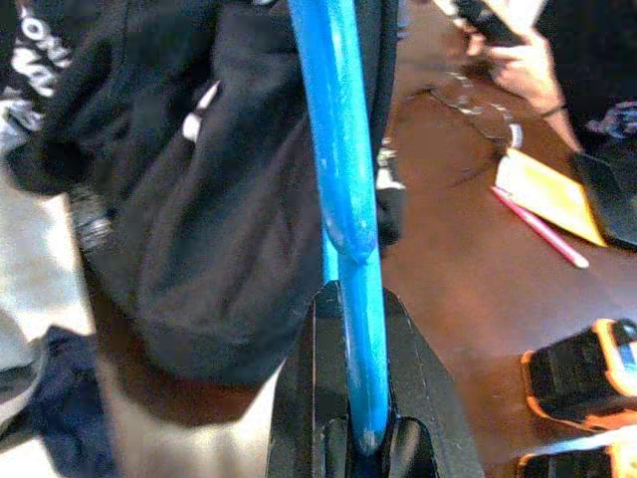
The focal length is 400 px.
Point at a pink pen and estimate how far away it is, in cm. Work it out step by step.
Pixel: (530, 218)
Edges: (493, 186), (586, 267)
Size in pixels = √((586 − 493)² + (267 − 186)²) = 123 px
Actual size ≈ 15.0 cm
Depth = focal length × actual size / size in pixels = 400 × 15.0 / 123 = 48.8 cm
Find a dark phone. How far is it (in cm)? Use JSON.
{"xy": [496, 39], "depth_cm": 64.4}
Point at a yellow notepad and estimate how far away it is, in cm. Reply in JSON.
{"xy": [535, 186], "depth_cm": 54.6}
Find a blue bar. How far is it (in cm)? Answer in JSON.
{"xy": [325, 32], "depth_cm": 5.2}
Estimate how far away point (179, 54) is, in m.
0.218
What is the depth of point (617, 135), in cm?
75.6
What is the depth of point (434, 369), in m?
0.072
